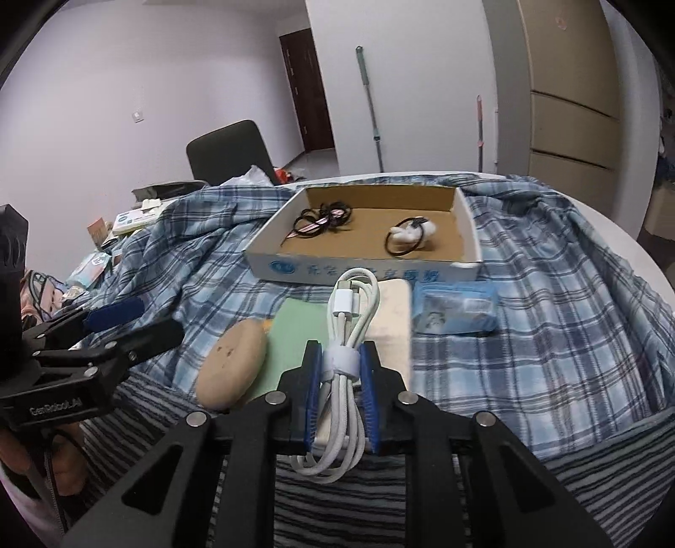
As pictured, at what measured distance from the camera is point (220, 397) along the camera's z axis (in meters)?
0.151

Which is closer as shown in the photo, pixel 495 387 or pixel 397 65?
pixel 495 387

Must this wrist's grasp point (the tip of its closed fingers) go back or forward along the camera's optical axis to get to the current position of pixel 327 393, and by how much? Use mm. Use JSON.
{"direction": "back", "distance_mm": 24}

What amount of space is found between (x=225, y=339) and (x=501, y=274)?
0.282 metres

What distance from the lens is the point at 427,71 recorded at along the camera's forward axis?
94.8 cm

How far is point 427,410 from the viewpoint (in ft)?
0.238

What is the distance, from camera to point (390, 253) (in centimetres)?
29.1

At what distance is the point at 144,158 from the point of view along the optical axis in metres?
1.289

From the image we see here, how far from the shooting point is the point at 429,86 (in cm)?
100.2

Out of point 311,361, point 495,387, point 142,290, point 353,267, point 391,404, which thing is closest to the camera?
point 391,404

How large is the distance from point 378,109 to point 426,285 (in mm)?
1335

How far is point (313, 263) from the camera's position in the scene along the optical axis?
248 millimetres

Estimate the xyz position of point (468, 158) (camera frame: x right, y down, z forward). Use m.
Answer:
(0.745, -0.694, 1.201)

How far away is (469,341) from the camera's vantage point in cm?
19.0

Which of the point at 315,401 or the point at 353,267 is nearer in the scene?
the point at 315,401

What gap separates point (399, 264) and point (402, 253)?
70mm

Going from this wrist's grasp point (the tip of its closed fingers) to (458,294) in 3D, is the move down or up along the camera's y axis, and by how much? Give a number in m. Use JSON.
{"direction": "up", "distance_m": 0.026}

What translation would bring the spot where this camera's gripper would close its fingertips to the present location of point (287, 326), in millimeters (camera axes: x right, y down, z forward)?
(-39, -2, 69)

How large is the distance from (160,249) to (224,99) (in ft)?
8.408

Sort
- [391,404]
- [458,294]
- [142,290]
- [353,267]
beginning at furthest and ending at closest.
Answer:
1. [142,290]
2. [353,267]
3. [458,294]
4. [391,404]

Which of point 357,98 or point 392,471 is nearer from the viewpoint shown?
point 392,471

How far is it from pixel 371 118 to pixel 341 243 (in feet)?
4.021

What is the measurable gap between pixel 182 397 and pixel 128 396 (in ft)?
0.187

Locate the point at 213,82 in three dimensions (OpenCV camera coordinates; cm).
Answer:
(-120.1, -194.7, 176.3)

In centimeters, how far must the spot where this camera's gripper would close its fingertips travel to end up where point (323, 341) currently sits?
5.3

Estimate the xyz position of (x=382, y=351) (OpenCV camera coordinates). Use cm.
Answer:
(3.3, 5.0, 17.9)

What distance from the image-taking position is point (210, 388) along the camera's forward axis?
0.160 m
